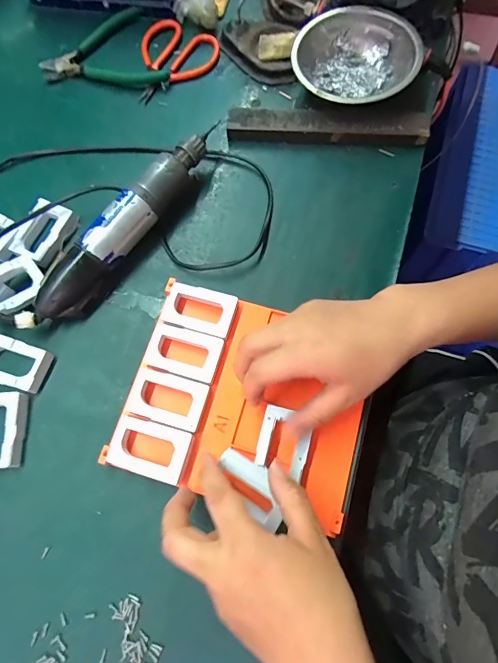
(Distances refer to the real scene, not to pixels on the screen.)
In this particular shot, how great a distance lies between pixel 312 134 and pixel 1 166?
13.03 inches

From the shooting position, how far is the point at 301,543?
0.235m

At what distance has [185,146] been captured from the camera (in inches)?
14.48

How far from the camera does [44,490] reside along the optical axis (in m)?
0.315

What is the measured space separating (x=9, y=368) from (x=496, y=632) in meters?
0.379

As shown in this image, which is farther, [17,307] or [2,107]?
[2,107]

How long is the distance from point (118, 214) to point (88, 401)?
166mm

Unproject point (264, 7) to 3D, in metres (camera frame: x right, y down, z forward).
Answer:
(0.019, -0.396, 0.476)

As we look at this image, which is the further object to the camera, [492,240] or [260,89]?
[492,240]

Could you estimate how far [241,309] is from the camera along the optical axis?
349mm

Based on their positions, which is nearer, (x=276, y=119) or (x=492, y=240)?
(x=276, y=119)

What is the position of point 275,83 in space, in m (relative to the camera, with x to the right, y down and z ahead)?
(0.030, -0.277, 0.435)

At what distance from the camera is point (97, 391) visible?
34.0 cm

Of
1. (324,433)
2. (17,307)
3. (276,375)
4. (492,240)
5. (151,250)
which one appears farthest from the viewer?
(492,240)

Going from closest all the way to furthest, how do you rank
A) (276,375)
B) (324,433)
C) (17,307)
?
(276,375), (324,433), (17,307)

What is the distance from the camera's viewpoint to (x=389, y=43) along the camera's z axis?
0.420 metres

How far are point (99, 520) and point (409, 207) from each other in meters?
0.393

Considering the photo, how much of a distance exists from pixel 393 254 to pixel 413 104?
0.548 ft

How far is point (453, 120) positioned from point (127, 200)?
30.83 inches

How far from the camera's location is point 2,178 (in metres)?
0.405

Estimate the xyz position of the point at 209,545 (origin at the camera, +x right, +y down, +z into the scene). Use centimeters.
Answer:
(-2.4, 13.1, 23.8)

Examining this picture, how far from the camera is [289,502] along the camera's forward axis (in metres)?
0.252

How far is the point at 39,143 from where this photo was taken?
1.397ft
